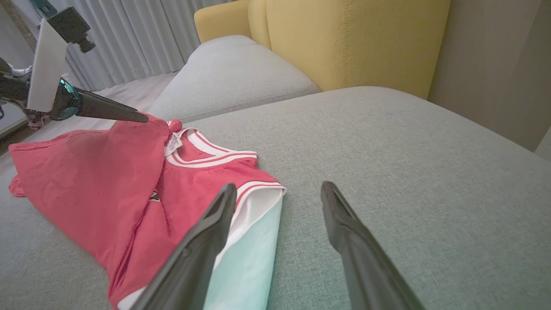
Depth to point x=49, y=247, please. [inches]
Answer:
8.0 in
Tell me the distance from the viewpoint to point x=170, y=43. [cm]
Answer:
303.3 cm
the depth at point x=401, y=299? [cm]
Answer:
5.4 cm
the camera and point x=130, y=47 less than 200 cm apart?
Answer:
No
